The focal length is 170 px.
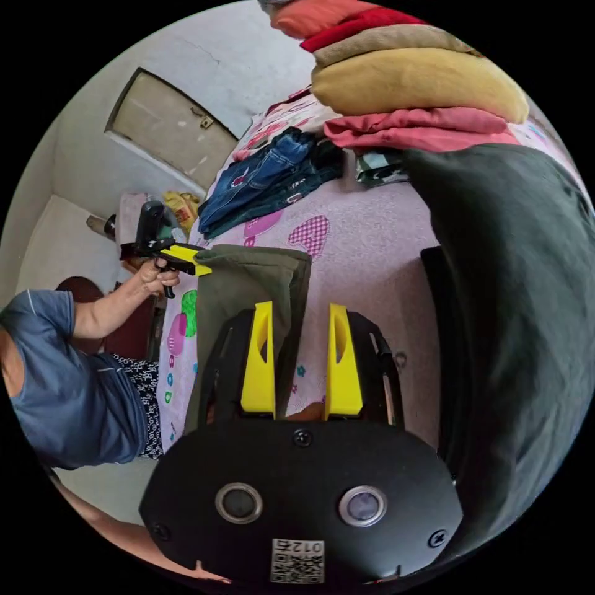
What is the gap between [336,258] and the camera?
12.19 inches

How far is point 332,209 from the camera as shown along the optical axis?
0.350m

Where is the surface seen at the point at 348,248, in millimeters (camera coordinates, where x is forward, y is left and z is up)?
(303, -93, 100)

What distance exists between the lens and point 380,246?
0.896 ft

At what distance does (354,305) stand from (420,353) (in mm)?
124

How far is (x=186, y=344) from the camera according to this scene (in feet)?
1.619

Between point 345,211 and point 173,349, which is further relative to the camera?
point 173,349

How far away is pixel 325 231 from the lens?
1.125 ft

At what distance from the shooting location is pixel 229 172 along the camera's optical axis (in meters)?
0.579

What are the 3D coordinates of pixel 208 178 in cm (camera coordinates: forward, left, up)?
(192.0, 129.2, 179.9)

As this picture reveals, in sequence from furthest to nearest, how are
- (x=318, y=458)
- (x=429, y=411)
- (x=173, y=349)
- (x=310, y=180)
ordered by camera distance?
(x=173, y=349) > (x=310, y=180) > (x=429, y=411) > (x=318, y=458)

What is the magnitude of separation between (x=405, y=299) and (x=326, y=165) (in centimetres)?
38.3

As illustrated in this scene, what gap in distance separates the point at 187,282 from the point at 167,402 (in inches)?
19.09

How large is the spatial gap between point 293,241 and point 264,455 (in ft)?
1.268

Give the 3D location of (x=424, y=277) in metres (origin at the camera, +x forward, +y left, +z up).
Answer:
(0.223, -0.192, 0.040)

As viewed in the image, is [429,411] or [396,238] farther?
[396,238]

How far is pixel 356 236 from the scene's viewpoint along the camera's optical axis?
30.2 cm

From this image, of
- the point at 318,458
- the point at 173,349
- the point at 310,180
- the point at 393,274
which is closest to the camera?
the point at 318,458

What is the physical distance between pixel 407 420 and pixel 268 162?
22.12 inches

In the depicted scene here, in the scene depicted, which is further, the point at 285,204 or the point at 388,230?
the point at 285,204

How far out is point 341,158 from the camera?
0.361m

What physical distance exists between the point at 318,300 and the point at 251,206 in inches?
14.32

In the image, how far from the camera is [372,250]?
11.00 inches
